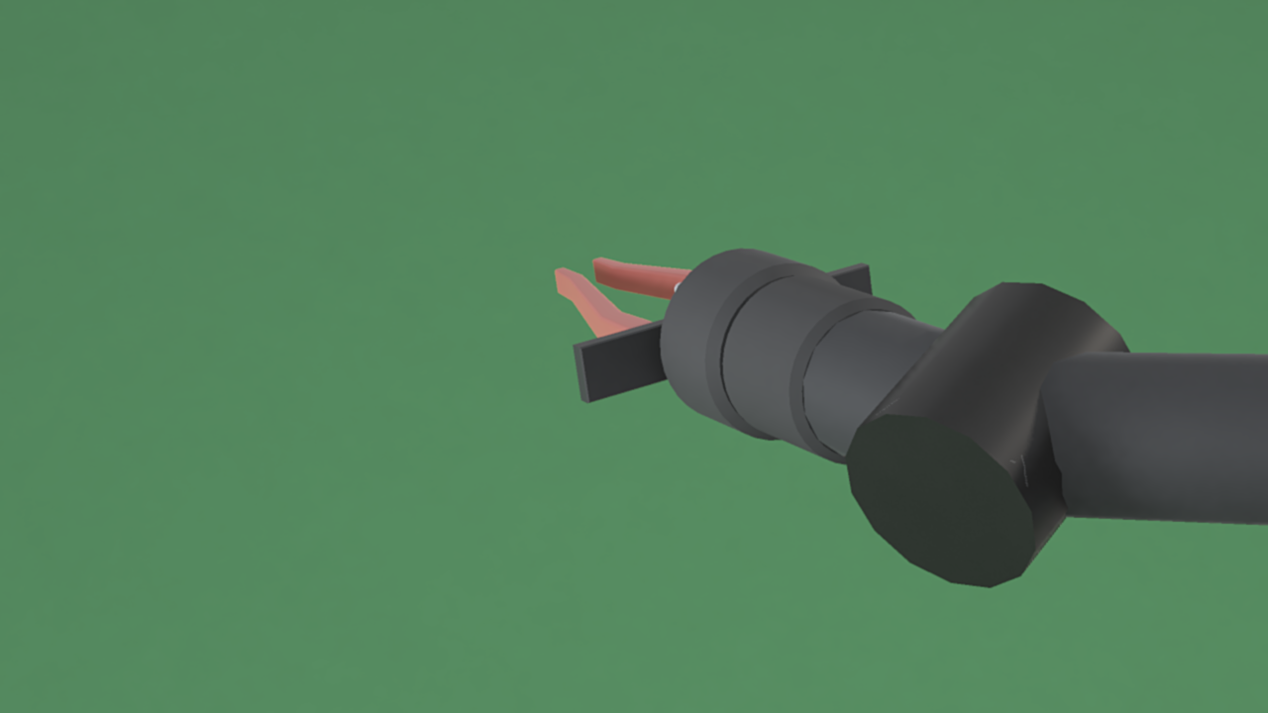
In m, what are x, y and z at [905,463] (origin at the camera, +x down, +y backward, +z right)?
(0.031, -0.731, 0.078)

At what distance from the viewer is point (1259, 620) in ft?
8.40

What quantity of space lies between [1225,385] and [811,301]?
157 millimetres

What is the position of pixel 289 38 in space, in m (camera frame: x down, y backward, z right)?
(-0.408, -3.275, -0.441)

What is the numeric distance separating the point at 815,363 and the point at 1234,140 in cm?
242.7

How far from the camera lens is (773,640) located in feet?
8.35

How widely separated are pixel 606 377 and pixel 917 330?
0.431 feet

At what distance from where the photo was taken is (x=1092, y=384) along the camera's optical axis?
0.72 m

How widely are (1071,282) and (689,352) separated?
6.996 feet

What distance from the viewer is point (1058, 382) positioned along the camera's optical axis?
726 mm

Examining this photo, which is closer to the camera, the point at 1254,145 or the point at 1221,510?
the point at 1221,510

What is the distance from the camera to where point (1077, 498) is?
72.5 cm

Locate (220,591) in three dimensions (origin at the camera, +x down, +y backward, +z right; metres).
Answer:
(0.239, -2.596, -0.420)

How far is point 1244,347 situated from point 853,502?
508 mm

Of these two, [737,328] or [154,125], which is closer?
[737,328]

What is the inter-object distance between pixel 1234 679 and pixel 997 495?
187.6cm

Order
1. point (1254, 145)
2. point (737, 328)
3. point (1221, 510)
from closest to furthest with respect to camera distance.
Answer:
point (1221, 510), point (737, 328), point (1254, 145)

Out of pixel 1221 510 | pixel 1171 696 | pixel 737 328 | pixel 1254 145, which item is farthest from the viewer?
pixel 1254 145

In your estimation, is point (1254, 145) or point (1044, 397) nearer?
point (1044, 397)

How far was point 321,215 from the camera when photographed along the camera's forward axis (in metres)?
3.02

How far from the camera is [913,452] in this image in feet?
2.38

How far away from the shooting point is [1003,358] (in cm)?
73.1

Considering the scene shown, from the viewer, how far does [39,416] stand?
278.1 centimetres
